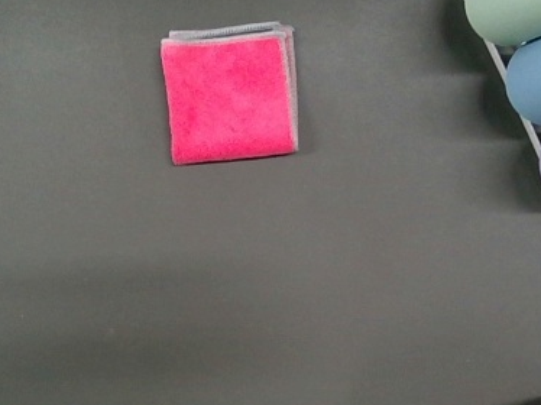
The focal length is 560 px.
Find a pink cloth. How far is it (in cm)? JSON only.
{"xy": [232, 97], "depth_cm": 52.4}
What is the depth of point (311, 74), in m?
0.535
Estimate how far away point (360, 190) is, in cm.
56.0
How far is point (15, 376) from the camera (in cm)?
61.1
